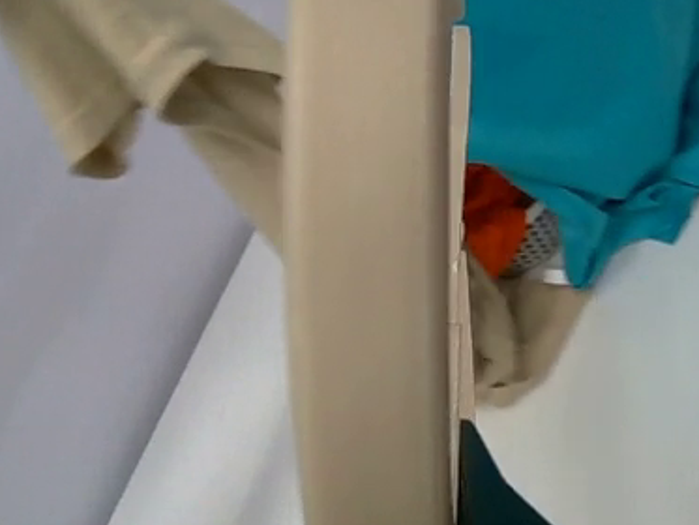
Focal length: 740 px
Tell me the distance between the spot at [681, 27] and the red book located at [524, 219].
red book not visible

Find the depth of the t-shirt located at [102, 17].
18.6 inches

i need the depth for the spot at [220, 126]
20.2 inches

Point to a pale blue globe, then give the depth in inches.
not visible

